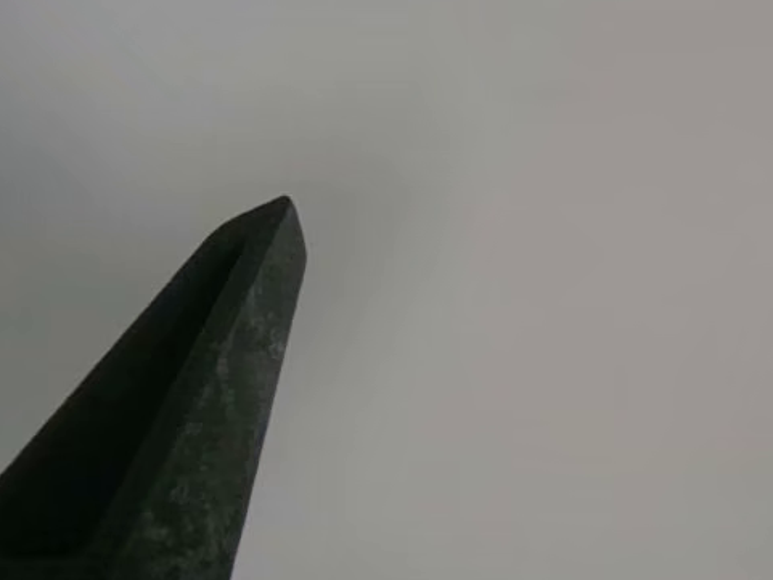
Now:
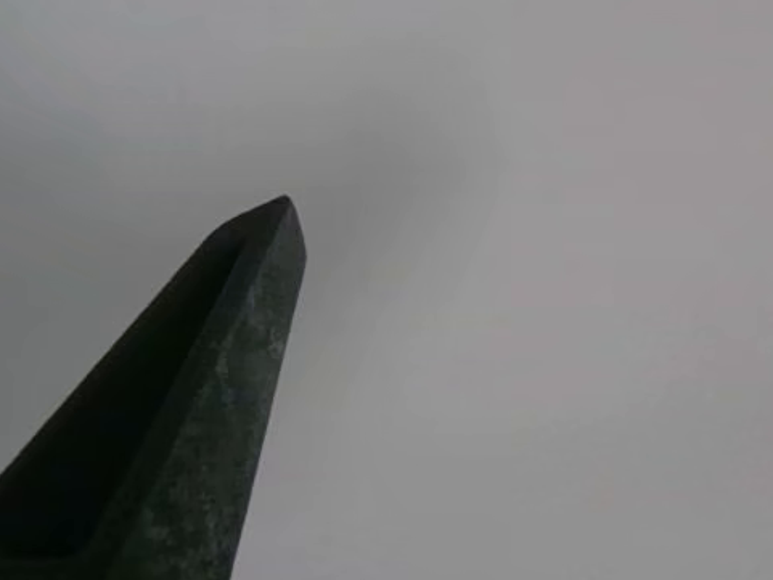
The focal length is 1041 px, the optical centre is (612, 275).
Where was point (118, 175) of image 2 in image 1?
hidden
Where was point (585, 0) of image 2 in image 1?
[658, 124]
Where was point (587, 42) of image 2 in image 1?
[658, 160]
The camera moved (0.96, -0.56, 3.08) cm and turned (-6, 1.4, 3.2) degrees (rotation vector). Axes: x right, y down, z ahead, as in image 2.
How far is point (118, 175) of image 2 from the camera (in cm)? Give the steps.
Match in image 1: hidden, so can't triangulate
Depth ≈ 24.7 cm
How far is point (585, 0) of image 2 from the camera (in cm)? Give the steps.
Match in image 1: (658, 124)
Lens distortion: small
Corrected for the turn = (658, 124) rotated by (6, -1.4, -3.2) degrees = (621, 9)
Shift in x = 621 - 585 = 36 px
Pixels from centre = 621 - 612 = 9 px
Depth = (focal length × move right - pixels from centre × move ahead) / shift = (1041 × 0.96 - 9 × 3.08) / 36 = (999.36 - 27.72) / 36 = 971.64 / 36 = 27.0 cm
